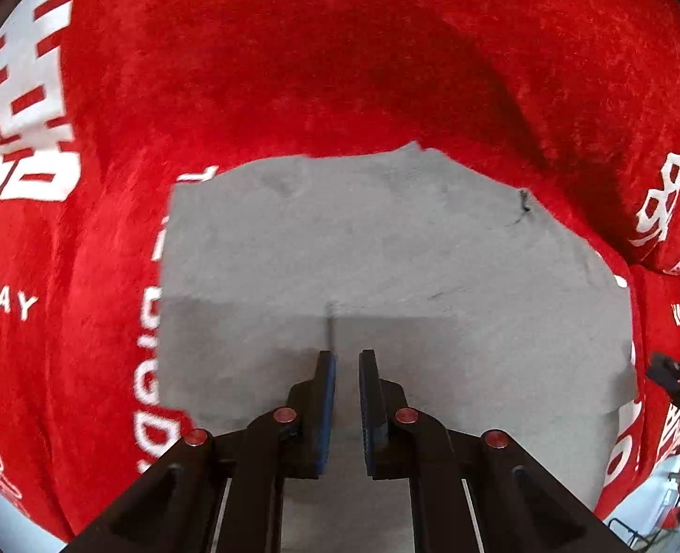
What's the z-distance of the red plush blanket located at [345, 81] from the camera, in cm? The depth is 18.1cm.
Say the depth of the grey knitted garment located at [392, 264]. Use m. About 0.182m from the camera.
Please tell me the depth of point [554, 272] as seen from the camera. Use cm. Estimated at 20.3cm.
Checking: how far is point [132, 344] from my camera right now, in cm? I'd say 15.4cm.
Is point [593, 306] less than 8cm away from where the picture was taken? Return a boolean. False
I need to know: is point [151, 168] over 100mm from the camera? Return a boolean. True
